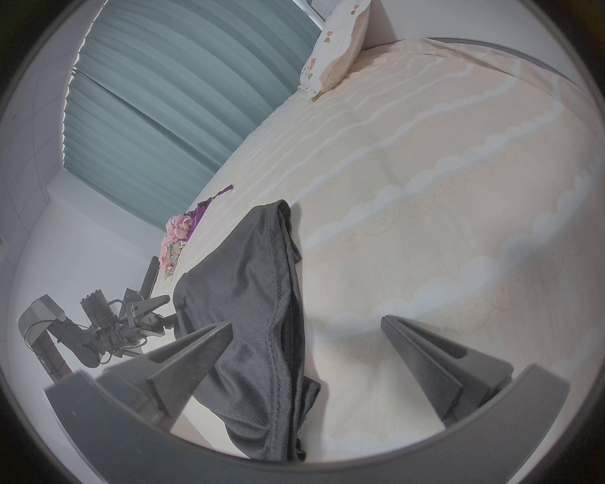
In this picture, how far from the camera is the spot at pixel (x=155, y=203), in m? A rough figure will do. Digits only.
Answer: 1.78
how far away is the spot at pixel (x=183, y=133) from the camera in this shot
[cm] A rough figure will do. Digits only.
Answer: 117
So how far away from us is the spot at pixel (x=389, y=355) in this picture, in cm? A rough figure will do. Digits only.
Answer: 7
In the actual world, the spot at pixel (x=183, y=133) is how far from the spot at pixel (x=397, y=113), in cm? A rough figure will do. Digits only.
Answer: 185
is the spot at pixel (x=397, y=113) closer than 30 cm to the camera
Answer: yes
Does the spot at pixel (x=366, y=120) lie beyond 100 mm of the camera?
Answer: yes
